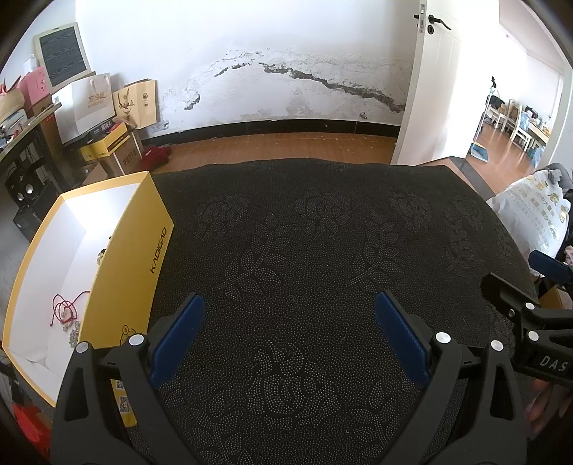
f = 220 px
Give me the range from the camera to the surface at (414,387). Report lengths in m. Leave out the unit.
0.167

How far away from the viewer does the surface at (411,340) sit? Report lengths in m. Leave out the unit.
0.069

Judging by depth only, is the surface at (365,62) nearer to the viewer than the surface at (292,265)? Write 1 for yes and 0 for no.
0

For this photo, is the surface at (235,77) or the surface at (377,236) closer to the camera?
surface at (377,236)

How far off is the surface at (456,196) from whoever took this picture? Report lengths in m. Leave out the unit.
0.374

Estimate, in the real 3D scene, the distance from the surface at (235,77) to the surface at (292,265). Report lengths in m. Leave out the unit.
1.410

